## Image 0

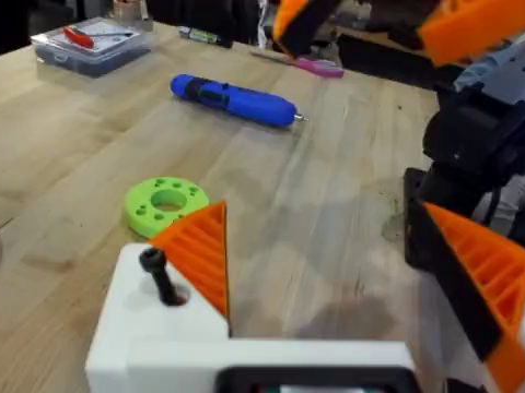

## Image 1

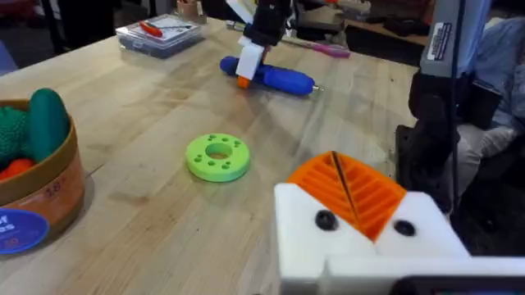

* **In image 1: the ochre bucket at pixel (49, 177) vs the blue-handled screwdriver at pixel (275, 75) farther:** blue-handled screwdriver
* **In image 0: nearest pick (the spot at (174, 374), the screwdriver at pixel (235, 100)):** spot at (174, 374)
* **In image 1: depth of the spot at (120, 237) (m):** 0.311
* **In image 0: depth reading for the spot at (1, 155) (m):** 0.442
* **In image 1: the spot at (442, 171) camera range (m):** 0.424
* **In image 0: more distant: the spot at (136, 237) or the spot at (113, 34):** spot at (113, 34)
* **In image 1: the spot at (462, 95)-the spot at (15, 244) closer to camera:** spot at (15, 244)
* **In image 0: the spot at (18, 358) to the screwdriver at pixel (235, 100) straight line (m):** 0.449
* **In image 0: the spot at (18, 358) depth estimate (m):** 0.266
